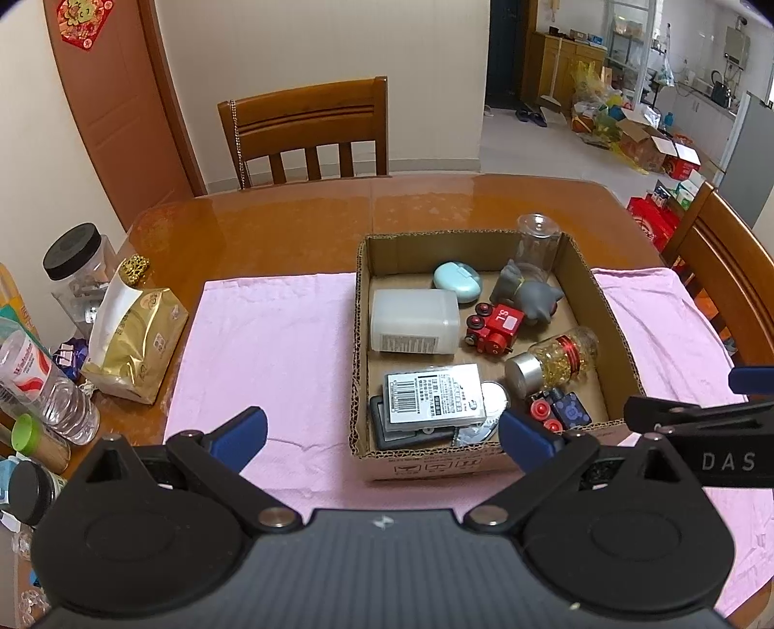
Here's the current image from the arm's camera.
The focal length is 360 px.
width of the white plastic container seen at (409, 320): 3.2 in.
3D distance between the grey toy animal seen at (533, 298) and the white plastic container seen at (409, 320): 5.2 in.
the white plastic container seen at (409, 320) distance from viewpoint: 12.9 in.
